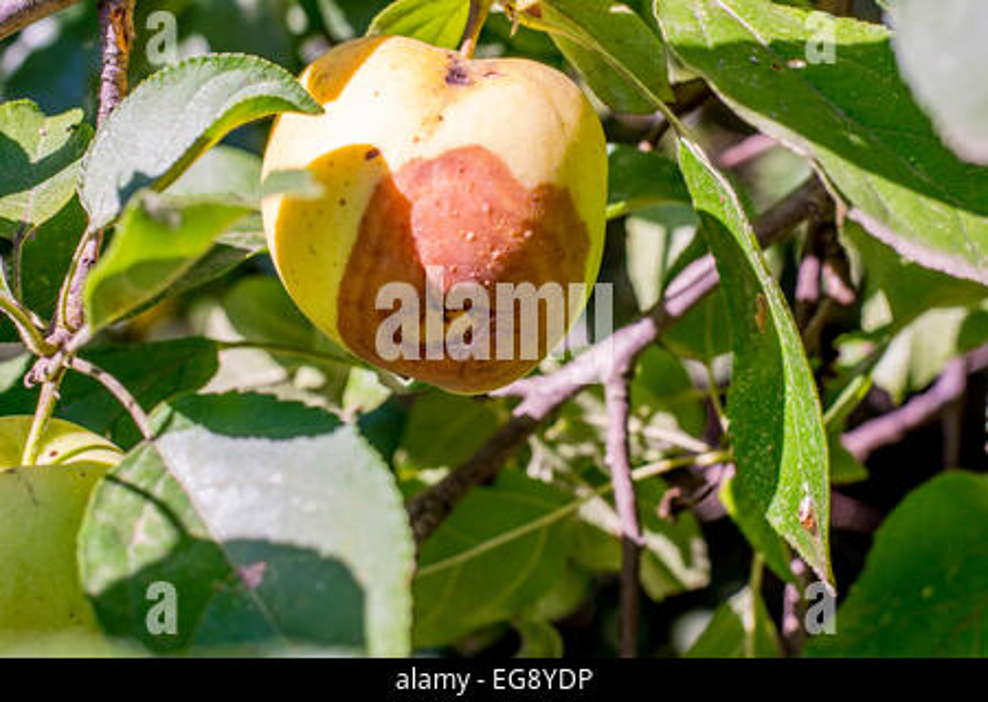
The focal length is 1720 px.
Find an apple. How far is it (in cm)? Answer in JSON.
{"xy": [440, 209], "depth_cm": 33.1}
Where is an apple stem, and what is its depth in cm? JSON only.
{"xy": [42, 417], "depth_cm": 36.9}
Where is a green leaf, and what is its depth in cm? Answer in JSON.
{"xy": [767, 382], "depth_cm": 35.8}
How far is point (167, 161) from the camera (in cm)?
33.9
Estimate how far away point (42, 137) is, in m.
0.417
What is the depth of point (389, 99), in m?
0.337
